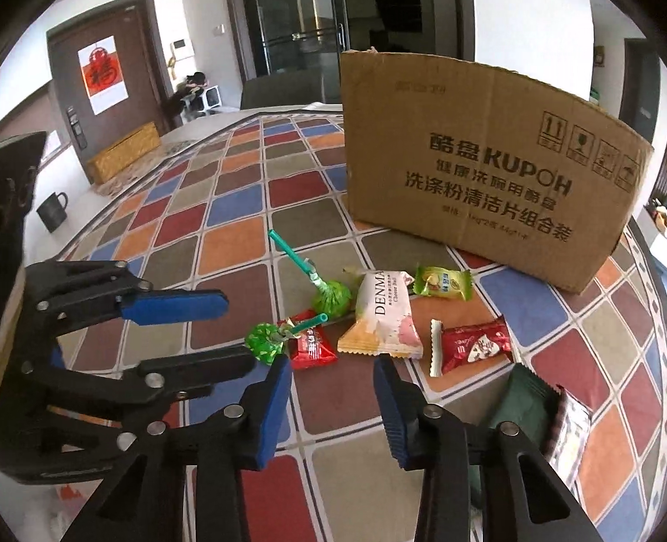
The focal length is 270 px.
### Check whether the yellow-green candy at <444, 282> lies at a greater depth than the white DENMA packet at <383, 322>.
Yes

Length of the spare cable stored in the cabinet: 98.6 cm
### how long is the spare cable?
98.6 cm

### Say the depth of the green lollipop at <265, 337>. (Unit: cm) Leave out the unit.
15

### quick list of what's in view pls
gripper, lollipops, wrapped snacks, cardboard box, tiled table, mug, doors

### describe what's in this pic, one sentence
A black and blue gripper reaches over a colourful tiled tabletop with wrapped snacks, green lollipops and a big cardboard box on it, with a room and doors behind.

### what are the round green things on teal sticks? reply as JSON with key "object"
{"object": "lollipops"}

